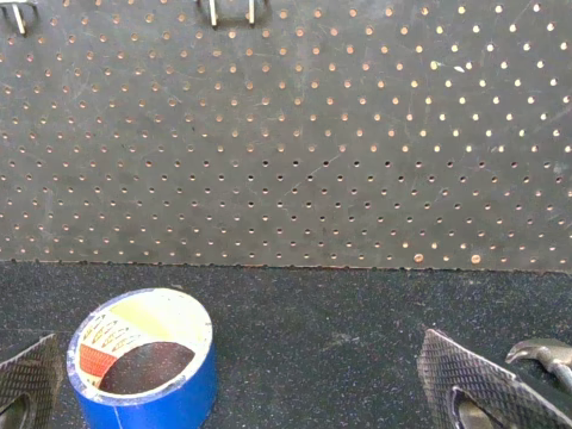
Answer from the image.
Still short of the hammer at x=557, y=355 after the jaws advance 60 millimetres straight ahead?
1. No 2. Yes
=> 2.
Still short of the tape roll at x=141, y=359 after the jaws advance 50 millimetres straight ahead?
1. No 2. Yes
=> 2.
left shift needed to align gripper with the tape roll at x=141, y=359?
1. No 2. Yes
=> 2.
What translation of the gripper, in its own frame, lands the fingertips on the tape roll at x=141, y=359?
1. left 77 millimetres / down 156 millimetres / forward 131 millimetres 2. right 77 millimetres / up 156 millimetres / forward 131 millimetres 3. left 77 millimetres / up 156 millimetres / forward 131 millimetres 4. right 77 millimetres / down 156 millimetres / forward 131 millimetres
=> 1.
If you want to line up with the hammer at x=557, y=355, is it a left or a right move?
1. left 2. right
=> 2.
